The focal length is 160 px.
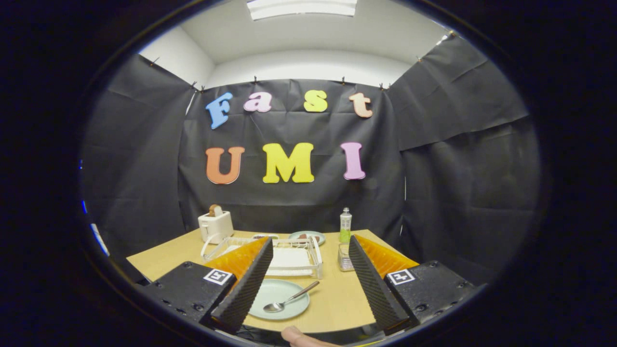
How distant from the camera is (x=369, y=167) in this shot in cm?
110.5

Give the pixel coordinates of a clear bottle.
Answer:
(344, 225)

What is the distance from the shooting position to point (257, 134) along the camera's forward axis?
104.3cm

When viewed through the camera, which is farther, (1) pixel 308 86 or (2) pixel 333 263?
(1) pixel 308 86

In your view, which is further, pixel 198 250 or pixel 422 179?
pixel 422 179

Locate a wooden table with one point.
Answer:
(337, 299)

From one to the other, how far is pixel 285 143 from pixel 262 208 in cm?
54.1

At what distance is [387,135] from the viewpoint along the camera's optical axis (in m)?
1.107

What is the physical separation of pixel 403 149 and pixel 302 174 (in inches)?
32.19

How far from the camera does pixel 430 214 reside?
2.495ft

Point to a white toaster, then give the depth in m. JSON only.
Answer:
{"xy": [216, 225], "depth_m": 0.625}

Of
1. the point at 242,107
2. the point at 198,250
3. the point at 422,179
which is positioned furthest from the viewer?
the point at 242,107

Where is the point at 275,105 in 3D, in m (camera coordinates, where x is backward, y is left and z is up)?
(-1.072, 0.289, 0.645)

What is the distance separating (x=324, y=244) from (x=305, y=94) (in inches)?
49.18

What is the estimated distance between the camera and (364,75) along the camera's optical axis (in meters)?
1.180

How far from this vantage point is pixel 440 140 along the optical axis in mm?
670

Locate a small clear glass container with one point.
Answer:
(344, 257)

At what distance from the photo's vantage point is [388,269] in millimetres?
76

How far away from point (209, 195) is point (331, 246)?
3.042ft

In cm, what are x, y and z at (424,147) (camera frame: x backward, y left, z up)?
(-82.3, -75.1, 23.0)

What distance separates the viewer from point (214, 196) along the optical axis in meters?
0.969

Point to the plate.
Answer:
(279, 299)
